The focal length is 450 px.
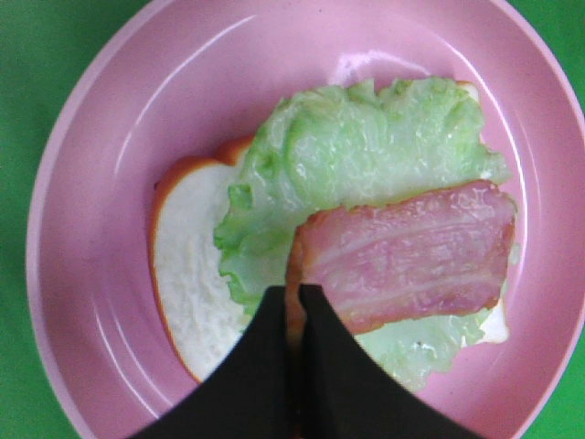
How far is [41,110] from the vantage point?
152 millimetres

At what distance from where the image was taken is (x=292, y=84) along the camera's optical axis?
0.549 ft

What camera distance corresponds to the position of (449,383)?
0.201m

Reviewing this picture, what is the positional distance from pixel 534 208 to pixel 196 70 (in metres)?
0.151

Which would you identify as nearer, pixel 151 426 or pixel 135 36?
pixel 151 426

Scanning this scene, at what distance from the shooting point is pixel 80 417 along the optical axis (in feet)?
0.435

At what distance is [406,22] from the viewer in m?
0.167

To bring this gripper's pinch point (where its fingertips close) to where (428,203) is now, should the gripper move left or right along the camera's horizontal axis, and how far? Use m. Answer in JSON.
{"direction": "right", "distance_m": 0.049}

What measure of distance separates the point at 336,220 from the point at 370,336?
48mm

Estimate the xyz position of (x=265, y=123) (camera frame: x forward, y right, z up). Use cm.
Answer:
(15.0, -0.8, 2.5)

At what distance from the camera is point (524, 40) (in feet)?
0.545

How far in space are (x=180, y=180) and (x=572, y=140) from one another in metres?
0.151

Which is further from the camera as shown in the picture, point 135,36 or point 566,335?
point 566,335

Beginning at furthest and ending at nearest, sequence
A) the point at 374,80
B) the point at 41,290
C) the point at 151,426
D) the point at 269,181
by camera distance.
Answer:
1. the point at 374,80
2. the point at 269,181
3. the point at 41,290
4. the point at 151,426

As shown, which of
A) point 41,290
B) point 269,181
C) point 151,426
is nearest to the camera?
point 151,426

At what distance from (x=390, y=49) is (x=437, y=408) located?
150 millimetres

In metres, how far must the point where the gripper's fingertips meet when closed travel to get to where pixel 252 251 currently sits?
0.033

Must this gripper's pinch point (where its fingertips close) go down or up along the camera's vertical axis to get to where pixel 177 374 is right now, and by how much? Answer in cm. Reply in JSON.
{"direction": "down", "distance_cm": 3.2}

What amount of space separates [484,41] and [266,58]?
0.082m

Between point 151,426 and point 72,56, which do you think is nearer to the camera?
point 151,426

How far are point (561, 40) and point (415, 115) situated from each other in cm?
10.0

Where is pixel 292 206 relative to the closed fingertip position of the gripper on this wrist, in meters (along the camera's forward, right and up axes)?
(0.029, 0.001, 0.029)

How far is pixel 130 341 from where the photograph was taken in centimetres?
15.5

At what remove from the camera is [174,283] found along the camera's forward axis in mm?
147

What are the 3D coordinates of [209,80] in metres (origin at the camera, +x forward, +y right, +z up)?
(0.157, -0.028, 0.041)

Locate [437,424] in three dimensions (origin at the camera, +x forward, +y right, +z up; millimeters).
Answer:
(61, 20, -30)

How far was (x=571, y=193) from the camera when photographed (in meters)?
0.186
